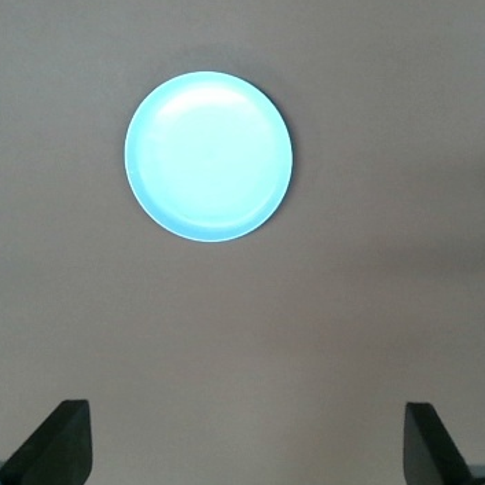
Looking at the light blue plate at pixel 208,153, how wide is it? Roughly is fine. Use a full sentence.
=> To fit around the light blue plate at pixel 208,153, the fingers should spread 7 inches.
